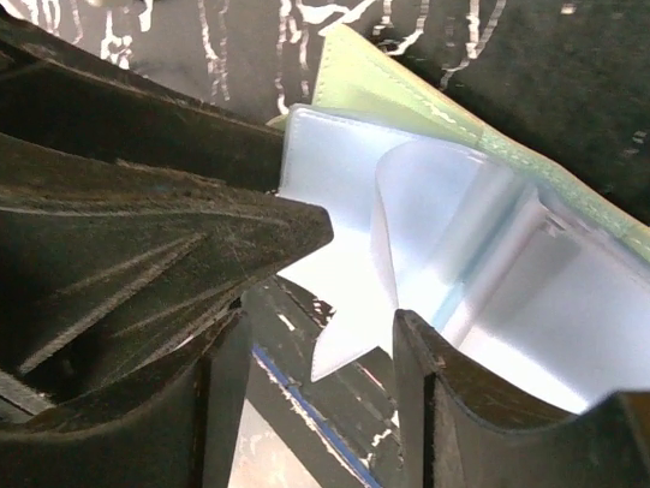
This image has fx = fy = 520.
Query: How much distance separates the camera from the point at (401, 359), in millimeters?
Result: 125mm
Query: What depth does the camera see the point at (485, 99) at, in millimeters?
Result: 138mm
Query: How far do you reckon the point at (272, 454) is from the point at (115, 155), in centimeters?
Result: 27.9cm
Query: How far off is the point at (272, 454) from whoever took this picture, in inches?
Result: 14.1in
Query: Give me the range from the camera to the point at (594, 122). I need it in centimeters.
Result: 11.9cm
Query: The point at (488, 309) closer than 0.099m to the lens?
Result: no
